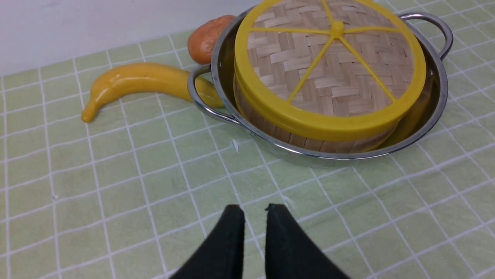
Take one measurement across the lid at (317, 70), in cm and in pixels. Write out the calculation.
Actual span ≈ 20.7 cm
Edges: (235, 70), (425, 70)
Span in pixels = 425 - 235 = 190 px
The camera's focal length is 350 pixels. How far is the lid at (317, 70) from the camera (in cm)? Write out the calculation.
Depth = focal length · actual span / span in pixels = 350 · 20.7 / 190 = 38.1 cm
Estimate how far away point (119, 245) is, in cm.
35.0
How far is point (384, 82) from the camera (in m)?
0.365
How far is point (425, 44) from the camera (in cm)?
42.7
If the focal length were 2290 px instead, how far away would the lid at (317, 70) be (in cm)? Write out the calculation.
Depth = focal length · actual span / span in pixels = 2290 · 20.7 / 190 = 249.5 cm
